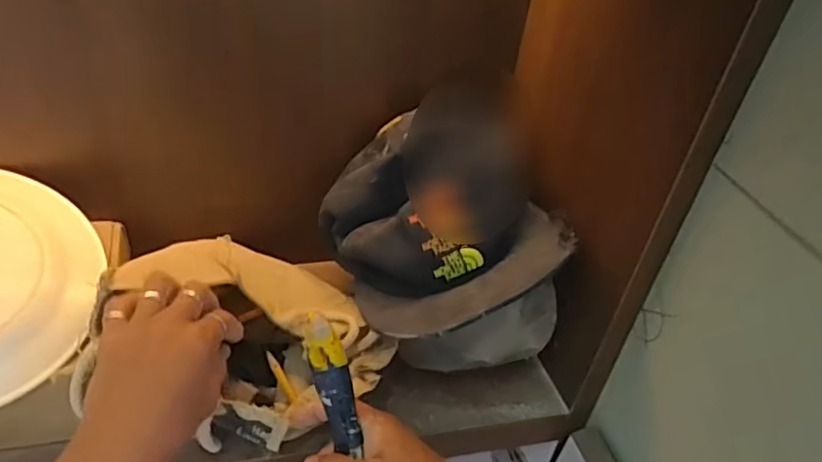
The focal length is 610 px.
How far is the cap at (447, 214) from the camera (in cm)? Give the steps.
Edges: (339, 263), (520, 158)
Physical span ≈ 18.2 cm
Apparent span = √((520 − 339)² + (263 − 158)²) = 209 px
Depth = focal length × physical span / apparent span = 610 × 18.2 / 209 = 53.1 cm
